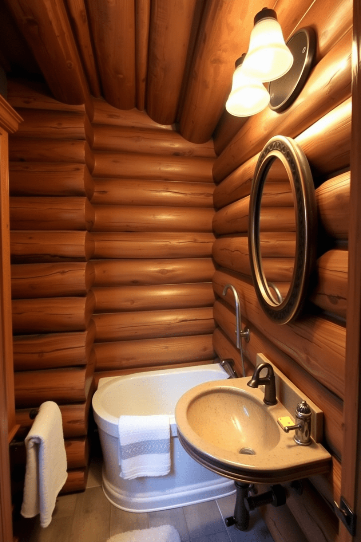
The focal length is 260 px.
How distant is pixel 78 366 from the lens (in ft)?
6.00

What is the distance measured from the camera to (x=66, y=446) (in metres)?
1.75

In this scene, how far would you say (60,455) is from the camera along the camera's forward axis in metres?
1.52

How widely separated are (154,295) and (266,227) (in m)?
1.17

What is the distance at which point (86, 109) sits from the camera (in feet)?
6.12

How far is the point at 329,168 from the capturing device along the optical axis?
906mm

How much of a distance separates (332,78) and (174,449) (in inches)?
78.7

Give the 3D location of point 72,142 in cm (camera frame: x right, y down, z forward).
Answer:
(-75, -89, 179)

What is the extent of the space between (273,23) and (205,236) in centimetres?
153

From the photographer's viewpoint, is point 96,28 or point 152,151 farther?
point 152,151

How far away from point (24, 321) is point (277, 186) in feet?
5.74

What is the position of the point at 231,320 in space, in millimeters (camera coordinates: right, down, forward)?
(373, 360, 1888)

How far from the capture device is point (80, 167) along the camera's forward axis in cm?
180

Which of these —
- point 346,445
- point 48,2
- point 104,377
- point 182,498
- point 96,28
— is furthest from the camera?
point 104,377

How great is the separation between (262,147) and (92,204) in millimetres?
1383

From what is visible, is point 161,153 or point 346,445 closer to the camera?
point 346,445

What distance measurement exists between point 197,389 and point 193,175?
5.70 feet

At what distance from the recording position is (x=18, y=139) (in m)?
1.76

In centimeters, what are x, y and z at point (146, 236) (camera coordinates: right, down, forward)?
(-29, -30, 222)

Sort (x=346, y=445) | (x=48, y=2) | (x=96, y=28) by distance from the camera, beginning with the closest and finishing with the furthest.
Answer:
1. (x=346, y=445)
2. (x=48, y=2)
3. (x=96, y=28)

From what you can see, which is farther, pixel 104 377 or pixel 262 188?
pixel 104 377

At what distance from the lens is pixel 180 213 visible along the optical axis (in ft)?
7.41

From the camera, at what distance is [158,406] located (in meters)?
2.15
